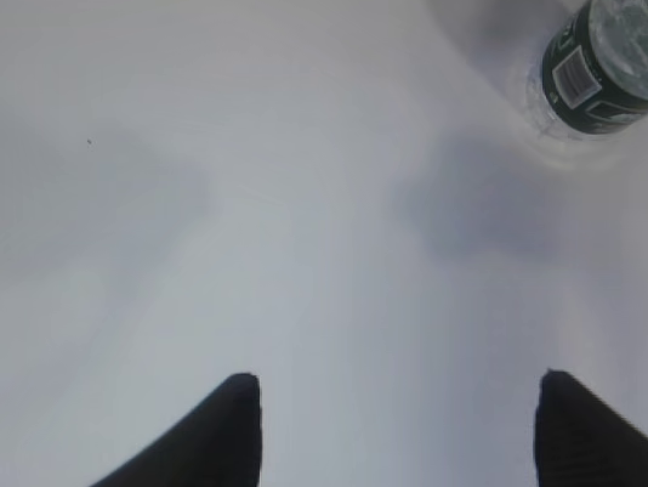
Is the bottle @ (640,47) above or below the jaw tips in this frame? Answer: In the frame, the bottle @ (640,47) is above the jaw tips.
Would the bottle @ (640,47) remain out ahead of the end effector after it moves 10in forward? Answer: No.
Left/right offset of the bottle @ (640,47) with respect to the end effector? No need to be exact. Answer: Something like 0.09m right.
